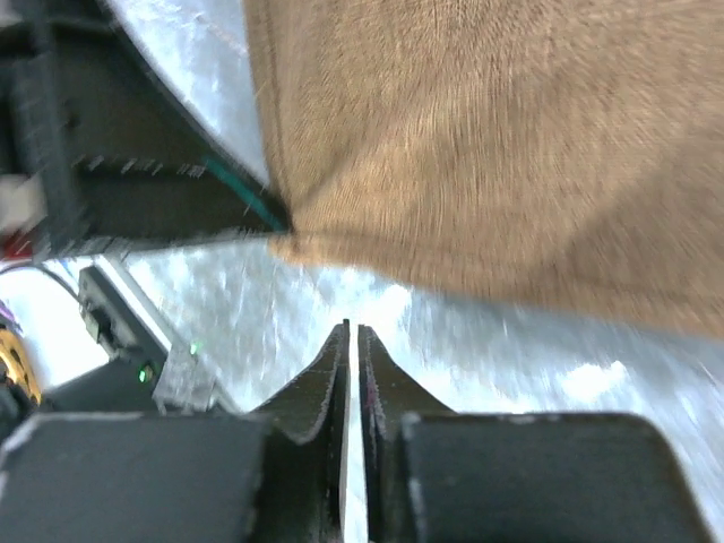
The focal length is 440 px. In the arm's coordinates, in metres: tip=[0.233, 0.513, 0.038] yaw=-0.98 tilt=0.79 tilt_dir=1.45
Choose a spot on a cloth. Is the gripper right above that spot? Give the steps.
Cloth: at (522, 152)
Where the gripper would land: (391, 309)
Error right in the image ≈ 0.042 m
Error up in the image ≈ 0.061 m
Image right, in the arm's axes = (cos(yaw), sin(yaw)) = (cos(-0.98), sin(-0.98)) = (0.557, -0.830)
Image up, in the arm's axes = (-sin(yaw), cos(yaw)) = (0.830, 0.557)
Move = error right × image right + error up × image up = 0.042 × (0.557, -0.830) + 0.061 × (0.830, 0.557) = (0.074, -0.001) m
Target = tip + move = (0.233, 0.513) + (0.074, -0.001) = (0.307, 0.512) m
Distance to move = √(0.074² + (-0.001)²) = 0.074 m
Lined up (within 0.02 m)? 0.074 ≥ 0.02, so no
